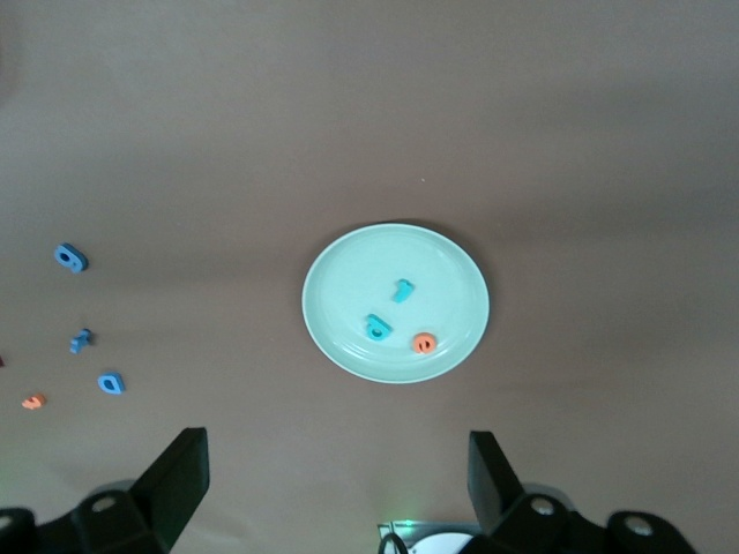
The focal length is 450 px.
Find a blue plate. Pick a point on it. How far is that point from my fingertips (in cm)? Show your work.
Where the fingertips would meet: pixel (342, 441), depth ≈ 16.4 cm
Blue plate: pixel (398, 276), depth ≈ 48.2 cm
Ahead = object depth − fingertip depth = 48.2 − 16.4 = 31.8 cm
Right of the fingertips ≈ 4.0 cm
Down from the fingertips ≈ -6.2 cm
Straight-line distance = √(ahead² + right² + down²) = √(31.8² + 4.0² + (-6.2)²) = 32.6 cm
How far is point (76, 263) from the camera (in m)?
0.509
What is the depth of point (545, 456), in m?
0.589
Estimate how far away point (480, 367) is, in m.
0.532
